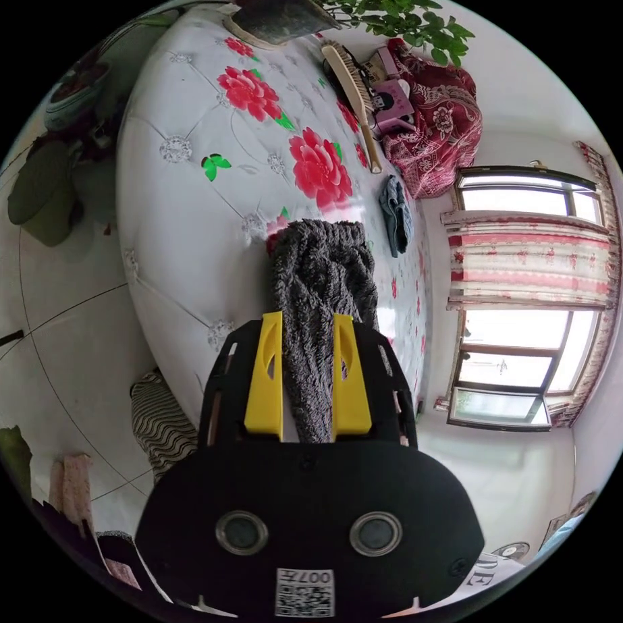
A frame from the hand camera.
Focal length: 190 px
What distance is point <426, 177> from the camera at (centimeters)?
Answer:
Point <426, 177> sits about 83.2 cm away.
Is point <424, 300> farther from the camera than point <202, 194>, or is it the other way around?
Answer:
point <424, 300>
Tell me whether point <208, 217> is closer to the camera than point <266, 163>.
Answer:
Yes.
Which is closer to where the photo was taken from, point <430, 394> or point <414, 316>?
Answer:
The nearer one is point <414, 316>.
